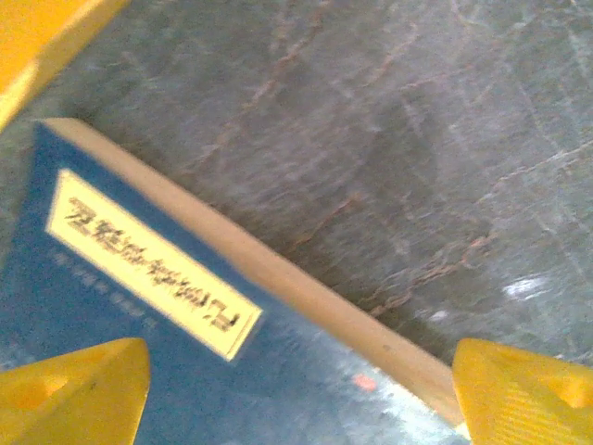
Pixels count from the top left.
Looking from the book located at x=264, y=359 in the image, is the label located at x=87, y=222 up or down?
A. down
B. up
B. up
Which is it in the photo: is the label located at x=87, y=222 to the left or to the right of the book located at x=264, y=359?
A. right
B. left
B. left
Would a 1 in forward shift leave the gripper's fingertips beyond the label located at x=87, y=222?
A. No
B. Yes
A. No
